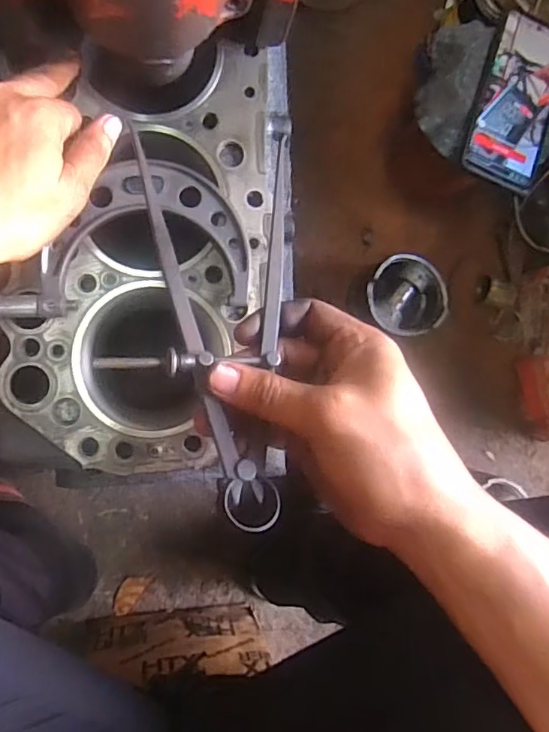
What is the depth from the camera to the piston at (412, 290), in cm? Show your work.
Edges: (405, 253), (405, 338)
True size parallel to the image plane ≈ 10.4 cm
Size in pixels = 338 − 253 = 85 px
Focal length ≈ 550 px
Distance = focal length × true size ÷ size in pixels = 550 × 10.4 ÷ 85 = 67.3 cm
